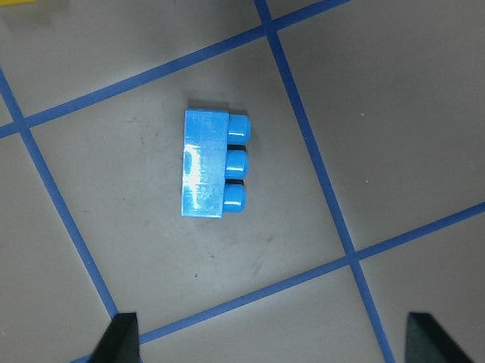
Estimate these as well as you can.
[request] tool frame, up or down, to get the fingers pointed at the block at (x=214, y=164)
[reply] up
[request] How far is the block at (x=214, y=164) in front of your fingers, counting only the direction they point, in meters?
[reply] 0.226
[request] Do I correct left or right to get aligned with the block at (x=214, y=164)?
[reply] left
